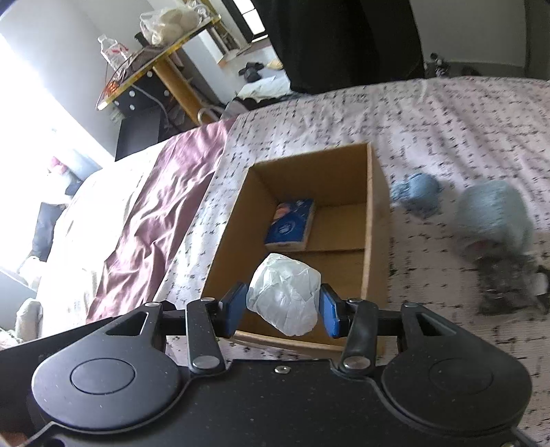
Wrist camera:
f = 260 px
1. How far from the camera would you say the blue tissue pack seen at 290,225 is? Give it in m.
about 0.319 m
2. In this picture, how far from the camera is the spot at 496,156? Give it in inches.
about 10.8 in
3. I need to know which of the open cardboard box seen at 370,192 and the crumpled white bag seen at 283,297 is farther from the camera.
the open cardboard box
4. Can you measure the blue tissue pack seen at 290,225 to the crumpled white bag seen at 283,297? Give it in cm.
about 19.7 cm
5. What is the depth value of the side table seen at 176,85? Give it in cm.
about 83.7 cm
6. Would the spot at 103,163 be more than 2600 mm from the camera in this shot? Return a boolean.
false
